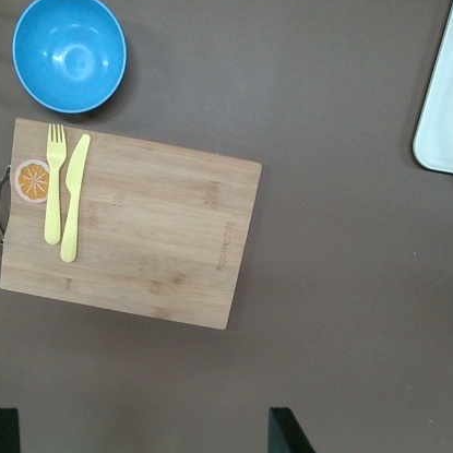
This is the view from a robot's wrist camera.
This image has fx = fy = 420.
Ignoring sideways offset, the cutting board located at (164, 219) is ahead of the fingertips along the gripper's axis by 41.9 cm.
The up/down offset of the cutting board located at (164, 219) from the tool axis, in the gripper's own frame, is 7.6 cm up.
